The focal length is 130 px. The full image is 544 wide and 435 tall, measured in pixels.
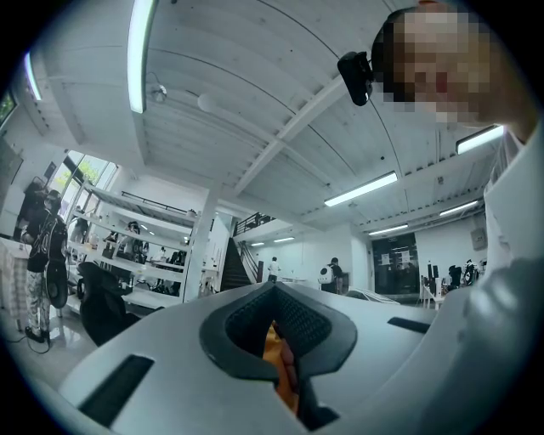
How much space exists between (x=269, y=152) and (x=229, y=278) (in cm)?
544.2

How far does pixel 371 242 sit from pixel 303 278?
3.708 metres

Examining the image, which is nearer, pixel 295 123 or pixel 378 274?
pixel 295 123

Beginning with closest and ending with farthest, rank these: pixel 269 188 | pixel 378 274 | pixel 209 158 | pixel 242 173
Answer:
pixel 209 158, pixel 242 173, pixel 269 188, pixel 378 274

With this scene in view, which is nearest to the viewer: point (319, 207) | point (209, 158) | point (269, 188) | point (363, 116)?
point (363, 116)

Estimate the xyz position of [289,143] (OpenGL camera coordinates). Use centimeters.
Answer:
(22.0, 110.7, -166.2)

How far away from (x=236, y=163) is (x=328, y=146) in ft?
5.013

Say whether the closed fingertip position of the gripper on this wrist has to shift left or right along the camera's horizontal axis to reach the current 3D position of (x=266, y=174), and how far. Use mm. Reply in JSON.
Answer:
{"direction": "left", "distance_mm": 150}

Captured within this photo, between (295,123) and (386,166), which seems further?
(386,166)

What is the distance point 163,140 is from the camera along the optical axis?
152.5 cm

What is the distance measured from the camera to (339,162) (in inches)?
73.77

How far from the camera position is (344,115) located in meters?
1.163

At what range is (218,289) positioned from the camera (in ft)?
13.040

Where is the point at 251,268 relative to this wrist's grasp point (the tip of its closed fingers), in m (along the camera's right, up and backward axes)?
(-1.123, -2.307, -5.946)

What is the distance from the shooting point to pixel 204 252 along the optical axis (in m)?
2.113

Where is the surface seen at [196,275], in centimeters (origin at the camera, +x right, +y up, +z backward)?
(-131.9, -94.0, -192.1)

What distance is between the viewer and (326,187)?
2548 mm

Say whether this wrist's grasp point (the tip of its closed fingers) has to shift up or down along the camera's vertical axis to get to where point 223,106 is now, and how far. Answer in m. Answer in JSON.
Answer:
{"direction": "up", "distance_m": 1.417}

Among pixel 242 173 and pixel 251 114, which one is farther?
pixel 242 173

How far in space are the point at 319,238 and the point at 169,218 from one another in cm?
450.9

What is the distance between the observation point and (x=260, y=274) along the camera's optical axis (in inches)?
201.06

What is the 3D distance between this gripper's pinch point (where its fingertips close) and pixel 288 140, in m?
1.652

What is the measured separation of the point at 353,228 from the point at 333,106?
393.9 cm

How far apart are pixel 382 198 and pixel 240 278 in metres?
6.153

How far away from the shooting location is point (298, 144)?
1673 mm

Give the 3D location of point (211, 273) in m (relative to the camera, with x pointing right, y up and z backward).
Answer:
(-2.279, -1.935, -4.233)

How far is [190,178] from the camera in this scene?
228.3cm
